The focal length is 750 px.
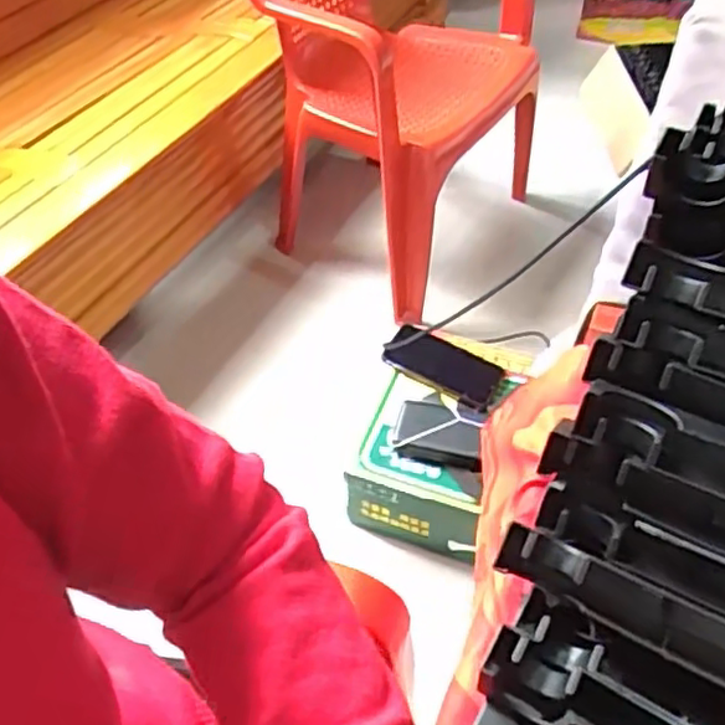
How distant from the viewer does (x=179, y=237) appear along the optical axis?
133.2 cm

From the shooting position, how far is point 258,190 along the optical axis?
1.51 m

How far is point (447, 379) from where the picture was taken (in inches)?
42.78

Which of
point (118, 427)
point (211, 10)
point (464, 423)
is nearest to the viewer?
point (118, 427)

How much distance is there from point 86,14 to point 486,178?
3.311 ft

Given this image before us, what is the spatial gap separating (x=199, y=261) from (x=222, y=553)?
4.354 ft

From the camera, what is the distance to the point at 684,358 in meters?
0.37

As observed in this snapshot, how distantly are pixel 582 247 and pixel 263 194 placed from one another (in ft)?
2.08

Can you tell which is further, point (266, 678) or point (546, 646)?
point (546, 646)

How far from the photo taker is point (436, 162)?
3.873 feet

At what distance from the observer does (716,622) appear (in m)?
0.34

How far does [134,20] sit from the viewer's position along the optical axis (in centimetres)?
167.0

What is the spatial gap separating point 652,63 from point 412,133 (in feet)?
2.69

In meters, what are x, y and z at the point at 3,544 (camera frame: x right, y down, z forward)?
(-0.104, 0.052, 0.218)

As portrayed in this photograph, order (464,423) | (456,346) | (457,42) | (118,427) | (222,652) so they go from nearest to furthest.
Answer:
1. (118,427)
2. (222,652)
3. (464,423)
4. (456,346)
5. (457,42)

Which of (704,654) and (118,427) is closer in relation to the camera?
(118,427)

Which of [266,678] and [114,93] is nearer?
[266,678]

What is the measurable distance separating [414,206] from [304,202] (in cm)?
50.9

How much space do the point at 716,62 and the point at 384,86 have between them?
0.45 metres

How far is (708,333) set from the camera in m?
0.37

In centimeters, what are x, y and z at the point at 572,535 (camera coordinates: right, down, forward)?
(10.2, 8.4, 37.7)

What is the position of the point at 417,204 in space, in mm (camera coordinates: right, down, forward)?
(90, -260, 1221)

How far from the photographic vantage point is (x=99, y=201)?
1.25 m
